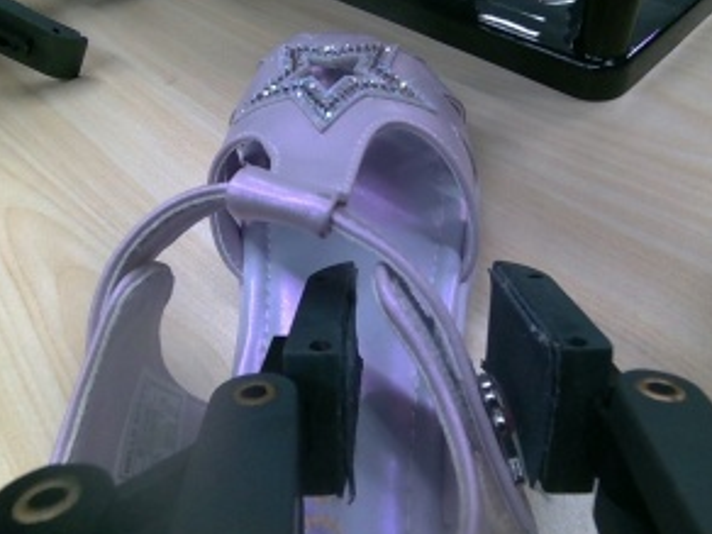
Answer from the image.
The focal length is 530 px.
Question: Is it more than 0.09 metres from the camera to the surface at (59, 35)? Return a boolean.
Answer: True

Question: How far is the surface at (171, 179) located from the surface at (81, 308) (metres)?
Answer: It comes to 0.055 metres.

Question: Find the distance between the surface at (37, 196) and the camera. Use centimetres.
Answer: That's 19.7 centimetres.

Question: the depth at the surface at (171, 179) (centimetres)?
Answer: Estimated at 19.1 centimetres.

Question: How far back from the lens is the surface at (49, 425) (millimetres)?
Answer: 139 millimetres from the camera.

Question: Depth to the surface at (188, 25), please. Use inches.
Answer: Maybe 10.1 inches.

